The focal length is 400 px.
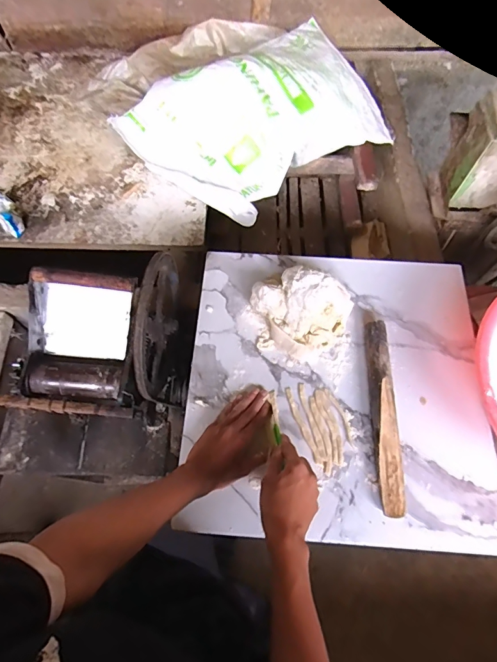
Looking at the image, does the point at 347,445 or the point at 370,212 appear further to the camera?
the point at 370,212

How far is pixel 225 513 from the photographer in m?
0.592

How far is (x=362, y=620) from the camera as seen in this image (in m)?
1.257

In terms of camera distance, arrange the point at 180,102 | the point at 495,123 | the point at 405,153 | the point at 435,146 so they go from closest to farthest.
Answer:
the point at 495,123
the point at 180,102
the point at 405,153
the point at 435,146

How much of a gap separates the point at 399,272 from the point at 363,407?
0.286 meters

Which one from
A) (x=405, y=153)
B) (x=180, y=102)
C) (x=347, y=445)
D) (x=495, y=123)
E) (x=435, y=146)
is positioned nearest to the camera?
(x=347, y=445)

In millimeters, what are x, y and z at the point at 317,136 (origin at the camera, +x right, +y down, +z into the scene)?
(183, -514, 1053)

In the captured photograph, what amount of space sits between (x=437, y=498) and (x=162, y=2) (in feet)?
5.090

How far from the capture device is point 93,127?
3.940ft

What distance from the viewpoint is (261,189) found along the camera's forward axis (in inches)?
42.51

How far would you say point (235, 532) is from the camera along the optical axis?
58.4 cm

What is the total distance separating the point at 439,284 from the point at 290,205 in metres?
0.674

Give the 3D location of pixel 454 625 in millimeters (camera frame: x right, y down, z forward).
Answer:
(631, 902, 1225)

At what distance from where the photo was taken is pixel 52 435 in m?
0.827

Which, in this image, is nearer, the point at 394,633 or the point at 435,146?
the point at 394,633

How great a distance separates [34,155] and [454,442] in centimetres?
126.0

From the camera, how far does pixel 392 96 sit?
1.310 meters

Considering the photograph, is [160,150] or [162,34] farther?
[162,34]

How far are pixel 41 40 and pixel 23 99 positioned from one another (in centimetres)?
26.8

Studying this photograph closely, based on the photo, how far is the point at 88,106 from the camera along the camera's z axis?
1.215 metres

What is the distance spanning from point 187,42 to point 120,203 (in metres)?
0.661

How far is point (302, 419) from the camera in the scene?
64.6 centimetres

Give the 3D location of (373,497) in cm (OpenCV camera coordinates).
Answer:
(18.8, 25.1, 60.1)
